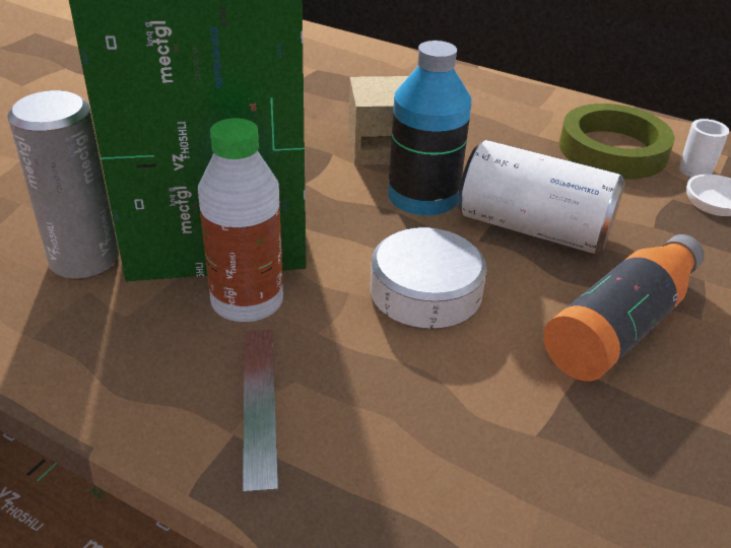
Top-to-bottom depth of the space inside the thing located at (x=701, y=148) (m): 0.04
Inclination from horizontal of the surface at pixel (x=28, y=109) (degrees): 0
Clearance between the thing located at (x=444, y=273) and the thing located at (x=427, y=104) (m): 0.06
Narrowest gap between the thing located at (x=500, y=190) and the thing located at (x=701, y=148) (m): 0.13
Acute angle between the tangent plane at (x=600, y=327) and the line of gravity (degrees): 66
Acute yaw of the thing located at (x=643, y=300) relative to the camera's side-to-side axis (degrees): 45
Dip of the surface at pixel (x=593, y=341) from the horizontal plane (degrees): 90
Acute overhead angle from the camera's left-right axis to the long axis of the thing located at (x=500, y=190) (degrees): 25
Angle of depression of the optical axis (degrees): 39
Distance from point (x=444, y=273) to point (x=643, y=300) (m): 0.14
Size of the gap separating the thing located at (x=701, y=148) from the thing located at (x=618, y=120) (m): 0.01
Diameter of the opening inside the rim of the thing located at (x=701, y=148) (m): 0.03
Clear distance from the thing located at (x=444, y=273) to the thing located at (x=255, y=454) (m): 0.08
